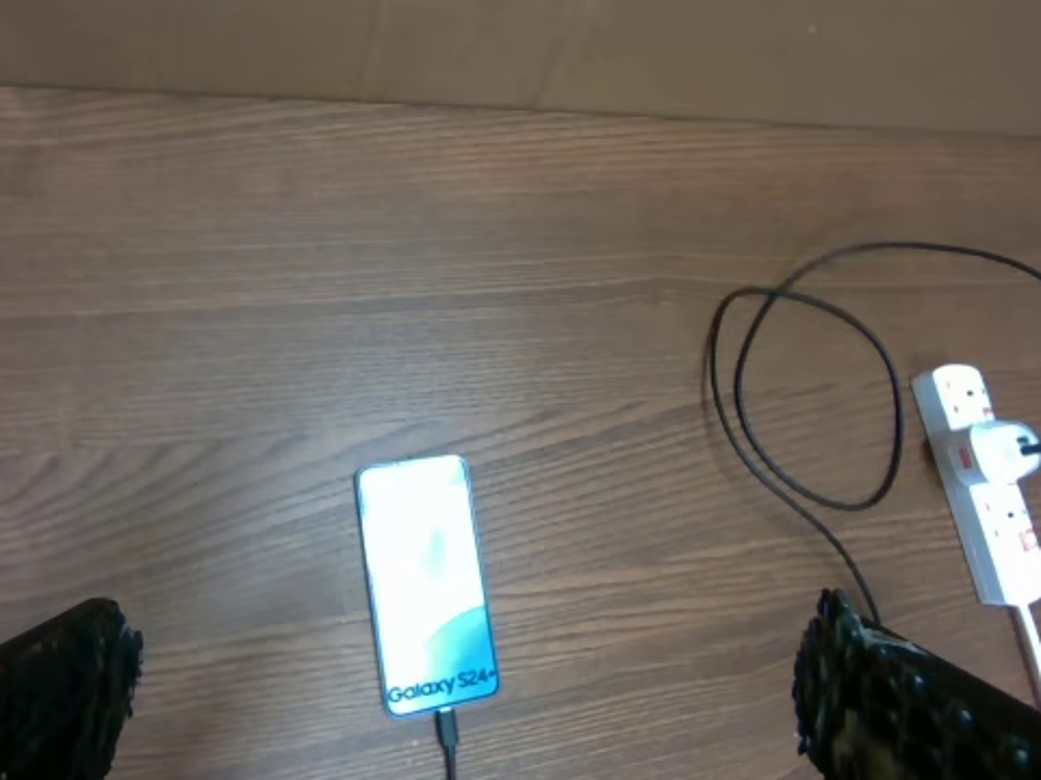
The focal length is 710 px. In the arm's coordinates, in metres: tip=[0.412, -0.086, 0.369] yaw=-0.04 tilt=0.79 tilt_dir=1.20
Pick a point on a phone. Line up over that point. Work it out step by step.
Phone: pixel (434, 631)
Spot straight below the gripper: (286, 604)
Error right in the image ~ 0.095 m
Error up in the image ~ -0.015 m
Image right, in the arm's axes = (cos(yaw), sin(yaw)) = (cos(-0.04), sin(-0.04)) = (0.999, -0.040)
Image up, in the arm's axes = (-sin(yaw), cos(yaw)) = (0.040, 0.999)
Move = error right * image right + error up * image up = 0.095 * (0.999, -0.040) + (-0.015) * (0.040, 0.999) = (0.094, -0.019) m
Target = tip + move = (0.412, -0.086) + (0.094, -0.019) = (0.506, -0.105) m
Length of the move = sqrt(0.094**2 + (-0.019)**2) = 0.096 m
Lined up before moving (within 0.02 m)? 0.096 >= 0.02, so no
